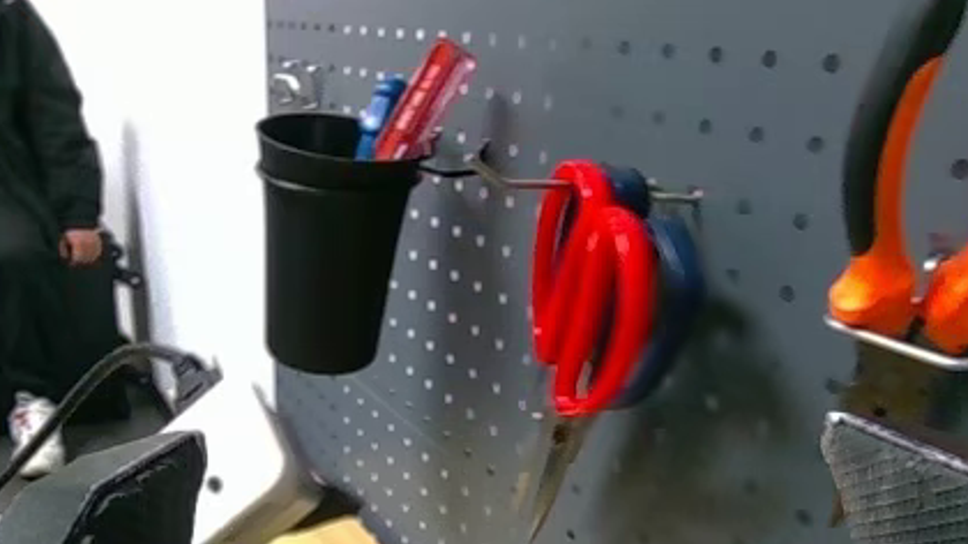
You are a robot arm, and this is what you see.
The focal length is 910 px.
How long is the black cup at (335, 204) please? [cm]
approximately 13.8 cm
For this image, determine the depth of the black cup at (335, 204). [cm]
approximately 42.8 cm
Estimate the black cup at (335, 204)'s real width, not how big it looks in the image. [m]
approximately 0.063 m
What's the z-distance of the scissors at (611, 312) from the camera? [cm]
approximately 31.5 cm
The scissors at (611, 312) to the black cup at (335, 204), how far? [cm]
approximately 16.8 cm
